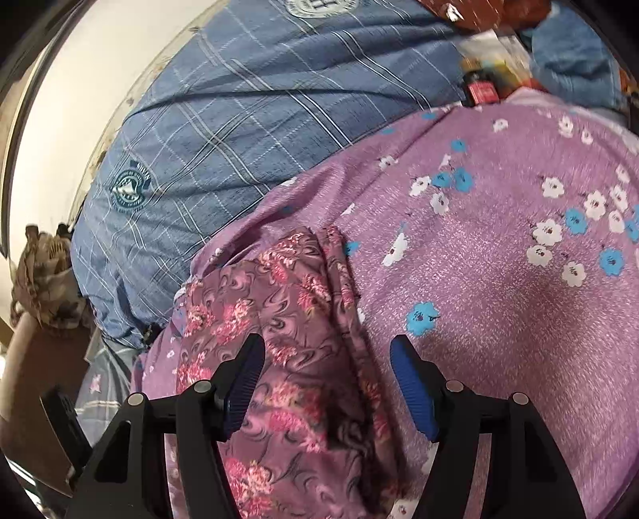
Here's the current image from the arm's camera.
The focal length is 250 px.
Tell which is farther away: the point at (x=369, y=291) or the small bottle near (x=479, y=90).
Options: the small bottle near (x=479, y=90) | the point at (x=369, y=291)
the small bottle near (x=479, y=90)
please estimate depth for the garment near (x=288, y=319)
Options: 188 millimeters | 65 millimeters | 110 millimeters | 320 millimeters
188 millimeters
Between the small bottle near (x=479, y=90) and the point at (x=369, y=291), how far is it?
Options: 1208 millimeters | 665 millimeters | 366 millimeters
366 millimeters
